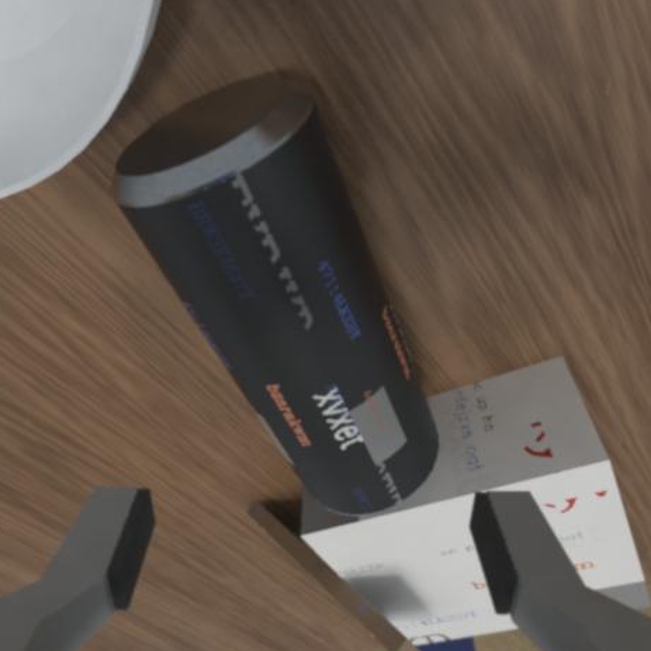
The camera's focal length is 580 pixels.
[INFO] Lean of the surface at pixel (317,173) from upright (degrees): 28
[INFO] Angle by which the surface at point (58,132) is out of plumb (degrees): 19
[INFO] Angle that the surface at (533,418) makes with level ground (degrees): 90
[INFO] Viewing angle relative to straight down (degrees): 40
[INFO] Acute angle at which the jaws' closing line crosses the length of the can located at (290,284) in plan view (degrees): 69
